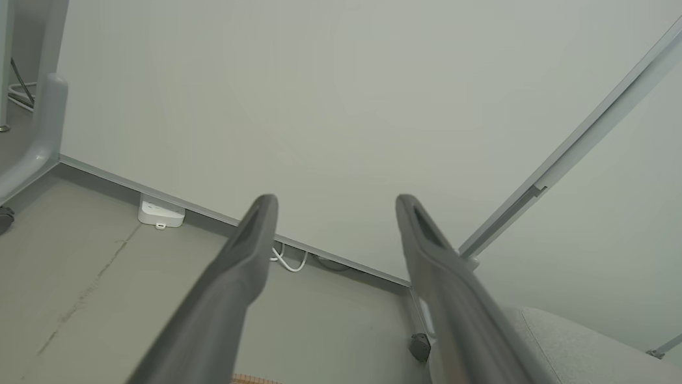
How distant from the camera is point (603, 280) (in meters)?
0.982

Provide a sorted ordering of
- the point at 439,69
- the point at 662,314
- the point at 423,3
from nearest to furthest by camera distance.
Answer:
1. the point at 423,3
2. the point at 439,69
3. the point at 662,314

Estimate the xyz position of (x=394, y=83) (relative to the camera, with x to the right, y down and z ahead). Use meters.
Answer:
(0.103, -0.209, 0.603)

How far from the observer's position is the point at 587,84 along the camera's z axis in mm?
624

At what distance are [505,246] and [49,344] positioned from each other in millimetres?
984

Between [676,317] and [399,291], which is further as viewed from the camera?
[676,317]

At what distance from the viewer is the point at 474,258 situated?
887 mm

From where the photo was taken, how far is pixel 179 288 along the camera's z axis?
64.5cm

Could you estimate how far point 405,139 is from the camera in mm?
670

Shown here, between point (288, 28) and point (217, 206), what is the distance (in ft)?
1.373

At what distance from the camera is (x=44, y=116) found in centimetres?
57.8

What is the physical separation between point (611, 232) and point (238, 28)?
3.522 feet

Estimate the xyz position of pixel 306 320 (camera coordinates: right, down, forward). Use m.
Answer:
(-0.079, 0.296, 0.743)

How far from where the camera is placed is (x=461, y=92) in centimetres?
62.0

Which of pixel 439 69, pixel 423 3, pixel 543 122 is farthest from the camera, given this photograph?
pixel 543 122

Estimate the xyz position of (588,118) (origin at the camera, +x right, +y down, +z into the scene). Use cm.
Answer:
(54.6, -16.1, 67.0)

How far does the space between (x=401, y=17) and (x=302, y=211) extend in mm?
456

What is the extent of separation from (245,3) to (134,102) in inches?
11.15

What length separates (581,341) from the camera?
0.560 metres

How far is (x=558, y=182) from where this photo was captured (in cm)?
76.0

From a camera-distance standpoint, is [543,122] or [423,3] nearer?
[423,3]

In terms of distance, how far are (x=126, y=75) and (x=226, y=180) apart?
0.266 m

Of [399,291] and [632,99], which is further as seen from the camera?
[399,291]
